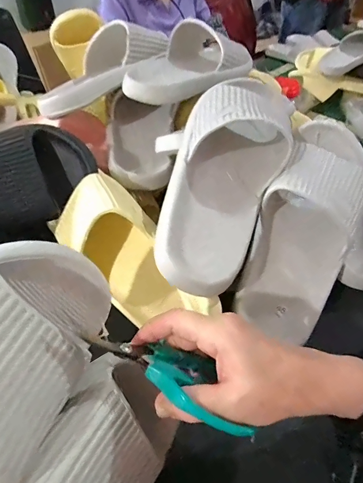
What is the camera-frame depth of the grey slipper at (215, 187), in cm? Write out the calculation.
Edge pixels: (263, 83), (175, 286)
True size across the line of sight ≈ 23.5 cm
Size in pixels = √((263 − 175)² + (286 − 83)²) = 221 px
Focal length ≈ 350 px
Distance = focal length × true size ÷ size in pixels = 350 × 23.5 ÷ 221 = 37.2 cm
